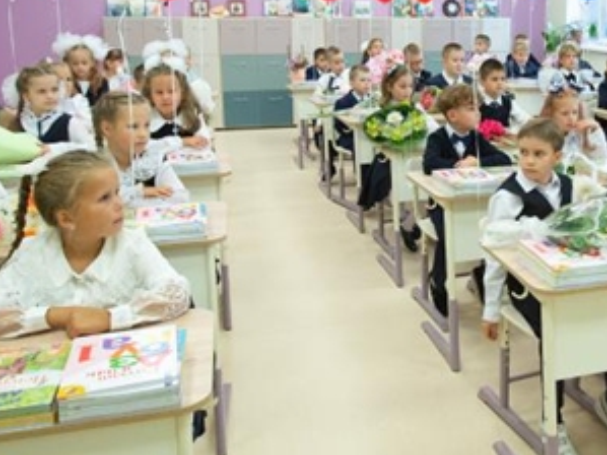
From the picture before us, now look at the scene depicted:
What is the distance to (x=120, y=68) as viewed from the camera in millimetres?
7957

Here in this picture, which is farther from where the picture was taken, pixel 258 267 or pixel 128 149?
pixel 258 267

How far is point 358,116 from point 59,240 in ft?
11.6

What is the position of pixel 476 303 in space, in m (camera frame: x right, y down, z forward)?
(0.88, 0.39, 4.01)

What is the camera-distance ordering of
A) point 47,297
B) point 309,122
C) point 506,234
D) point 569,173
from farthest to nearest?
point 309,122 > point 569,173 > point 506,234 > point 47,297

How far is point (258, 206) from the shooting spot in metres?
6.47

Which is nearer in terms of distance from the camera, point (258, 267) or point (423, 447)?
point (423, 447)

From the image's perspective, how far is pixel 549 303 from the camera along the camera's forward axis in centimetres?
213

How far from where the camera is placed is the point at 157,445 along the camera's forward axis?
5.63 feet

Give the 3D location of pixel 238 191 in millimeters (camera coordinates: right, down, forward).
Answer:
(-498, -308, 6995)

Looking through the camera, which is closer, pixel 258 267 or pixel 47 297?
pixel 47 297

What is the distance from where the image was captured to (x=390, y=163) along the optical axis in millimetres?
4879

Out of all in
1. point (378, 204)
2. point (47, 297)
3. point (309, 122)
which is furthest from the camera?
point (309, 122)

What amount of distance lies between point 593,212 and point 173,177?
6.21 feet

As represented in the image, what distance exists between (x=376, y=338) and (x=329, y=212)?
245cm

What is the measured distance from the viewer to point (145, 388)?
64.4 inches

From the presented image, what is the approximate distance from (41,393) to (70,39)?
20.9 ft

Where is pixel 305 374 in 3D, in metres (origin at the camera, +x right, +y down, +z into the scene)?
(0.03, 0.61, 3.44)

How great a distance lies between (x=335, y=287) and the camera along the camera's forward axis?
4.49 meters

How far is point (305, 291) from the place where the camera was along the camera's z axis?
4463 millimetres

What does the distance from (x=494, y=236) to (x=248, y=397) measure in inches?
48.4

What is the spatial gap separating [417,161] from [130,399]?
317 cm

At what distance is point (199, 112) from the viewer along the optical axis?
4908mm
